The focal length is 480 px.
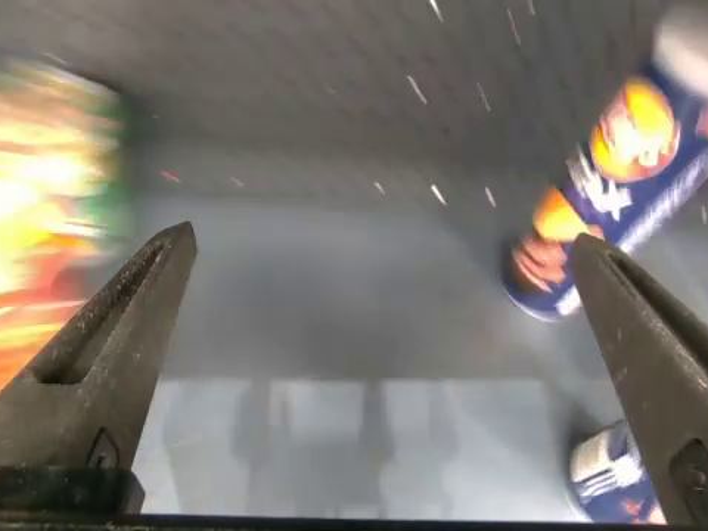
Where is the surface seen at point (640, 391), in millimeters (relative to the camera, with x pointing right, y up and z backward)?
(58, -25, -98)

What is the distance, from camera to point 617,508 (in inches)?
11.08

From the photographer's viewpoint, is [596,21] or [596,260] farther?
[596,21]

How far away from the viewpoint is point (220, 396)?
297mm

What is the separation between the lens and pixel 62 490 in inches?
2.48

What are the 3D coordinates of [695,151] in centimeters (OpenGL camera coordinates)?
(19.4, 6.5, -27.7)

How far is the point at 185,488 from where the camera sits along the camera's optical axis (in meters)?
0.263

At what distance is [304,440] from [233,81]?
0.748ft

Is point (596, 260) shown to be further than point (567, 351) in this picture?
No

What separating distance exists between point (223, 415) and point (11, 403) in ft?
0.758

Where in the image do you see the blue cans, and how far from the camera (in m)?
[640,176], 0.300 m

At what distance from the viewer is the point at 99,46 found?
292 millimetres

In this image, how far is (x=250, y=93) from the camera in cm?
31.5

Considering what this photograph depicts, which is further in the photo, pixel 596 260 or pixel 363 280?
pixel 363 280

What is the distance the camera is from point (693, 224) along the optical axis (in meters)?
0.461

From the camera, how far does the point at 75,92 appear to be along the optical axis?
310mm

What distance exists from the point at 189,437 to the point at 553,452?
0.765 ft

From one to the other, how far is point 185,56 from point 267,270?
5.94 inches
